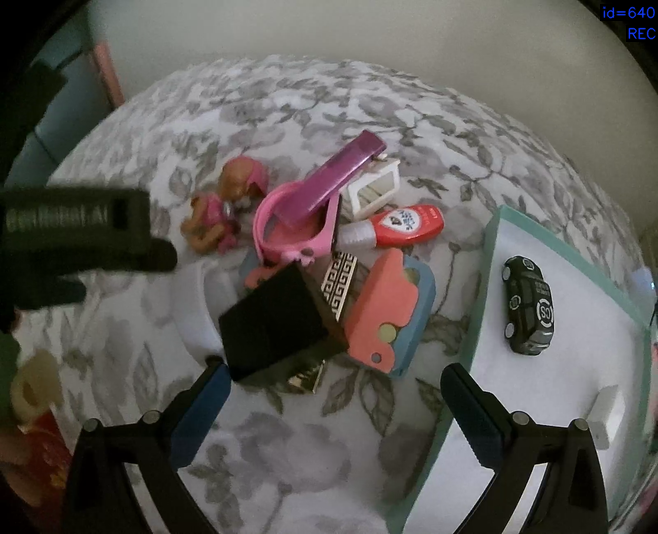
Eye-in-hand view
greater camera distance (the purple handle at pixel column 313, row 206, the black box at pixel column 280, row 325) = The purple handle.
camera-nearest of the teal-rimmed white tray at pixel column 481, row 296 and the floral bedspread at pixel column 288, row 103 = The teal-rimmed white tray.
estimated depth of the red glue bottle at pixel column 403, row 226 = 6.2 in.
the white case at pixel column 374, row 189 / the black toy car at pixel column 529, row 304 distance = 5.2 in.
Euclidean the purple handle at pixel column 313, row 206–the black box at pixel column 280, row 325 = 3.0 in.
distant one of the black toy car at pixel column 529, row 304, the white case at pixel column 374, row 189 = The white case.
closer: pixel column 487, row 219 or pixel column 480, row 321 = Pixel column 480, row 321.
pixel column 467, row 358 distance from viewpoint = 4.7 in.
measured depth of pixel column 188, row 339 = 4.1 in.
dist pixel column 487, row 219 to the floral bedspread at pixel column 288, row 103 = 10.7 in.
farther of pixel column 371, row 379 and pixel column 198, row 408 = Pixel column 371, row 379.
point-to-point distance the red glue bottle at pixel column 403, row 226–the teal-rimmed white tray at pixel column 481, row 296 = 2.6 in.
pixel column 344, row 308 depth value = 5.5 in.
